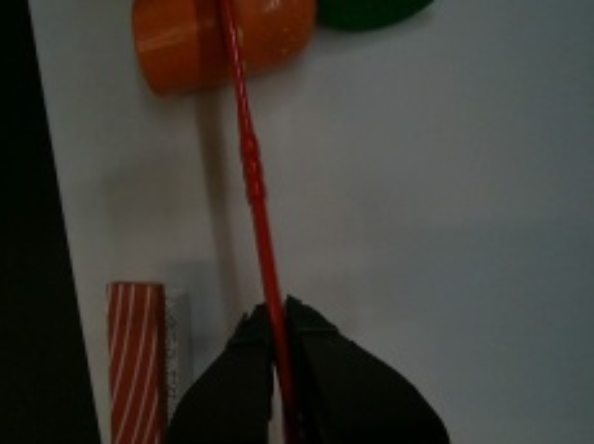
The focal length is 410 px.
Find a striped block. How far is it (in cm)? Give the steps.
Position in the image: (135, 313)
Endpoints: (112, 388), (163, 388)
Size in the image = 163 - 112 = 51 px
Real size ≈ 2.4 cm
Distance from the camera = focal length × real size / size in the image = 410 × 2.4 / 51 = 19.3 cm
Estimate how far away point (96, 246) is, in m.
0.211
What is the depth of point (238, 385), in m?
0.093
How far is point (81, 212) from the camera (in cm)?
21.1
